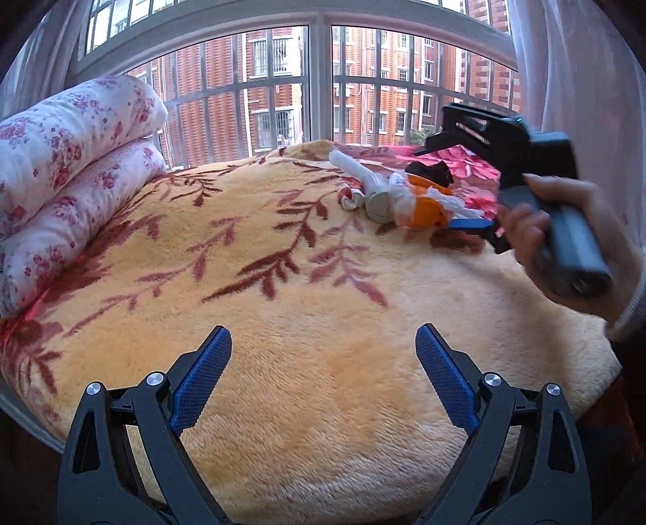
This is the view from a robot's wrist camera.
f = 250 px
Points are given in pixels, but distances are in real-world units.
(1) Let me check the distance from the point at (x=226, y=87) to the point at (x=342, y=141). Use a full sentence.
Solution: distance from the point at (x=226, y=87) to the point at (x=342, y=141) is roughly 42.2 centimetres
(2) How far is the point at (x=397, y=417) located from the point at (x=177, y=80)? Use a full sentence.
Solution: A straight line from the point at (x=397, y=417) to the point at (x=177, y=80) would be 95.9 centimetres long.
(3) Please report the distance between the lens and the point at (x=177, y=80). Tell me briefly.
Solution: The depth of the point at (x=177, y=80) is 54.0 centimetres.
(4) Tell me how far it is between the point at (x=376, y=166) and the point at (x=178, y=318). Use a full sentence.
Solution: The point at (x=178, y=318) lies at a distance from the point at (x=376, y=166) of about 49.7 centimetres.
